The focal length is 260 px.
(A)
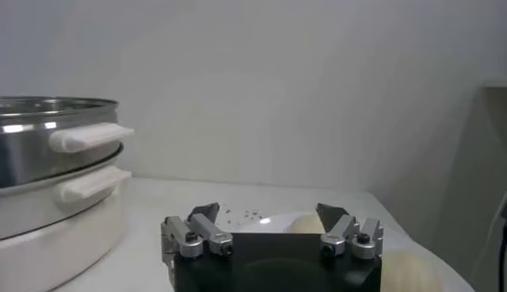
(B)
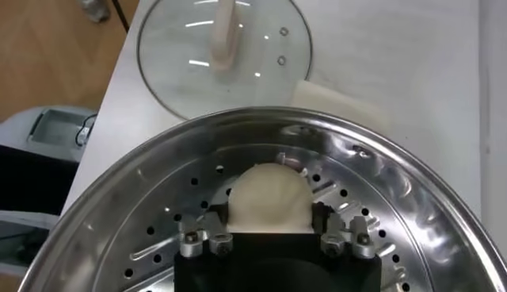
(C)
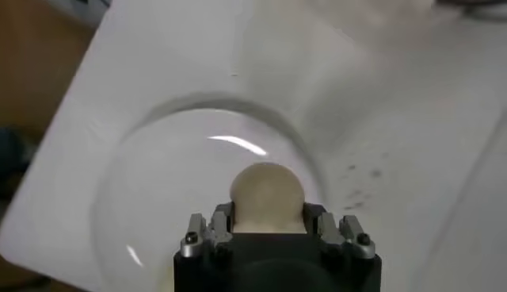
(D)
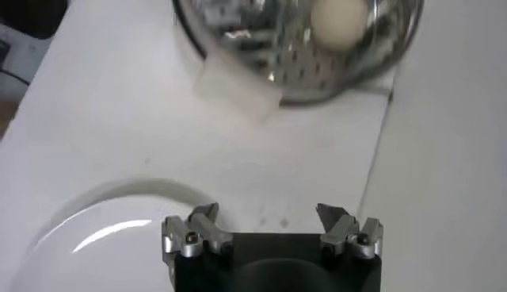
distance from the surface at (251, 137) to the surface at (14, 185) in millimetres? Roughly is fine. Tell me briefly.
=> ~349 millimetres
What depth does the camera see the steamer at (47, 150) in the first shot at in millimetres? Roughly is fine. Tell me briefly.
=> Depth: 275 millimetres.
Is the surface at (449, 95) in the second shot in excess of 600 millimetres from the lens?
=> no
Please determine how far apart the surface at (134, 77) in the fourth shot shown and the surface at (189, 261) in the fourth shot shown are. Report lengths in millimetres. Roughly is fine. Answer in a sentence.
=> They're about 356 millimetres apart.
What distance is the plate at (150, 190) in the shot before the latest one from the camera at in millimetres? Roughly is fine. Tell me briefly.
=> Maybe 375 millimetres.
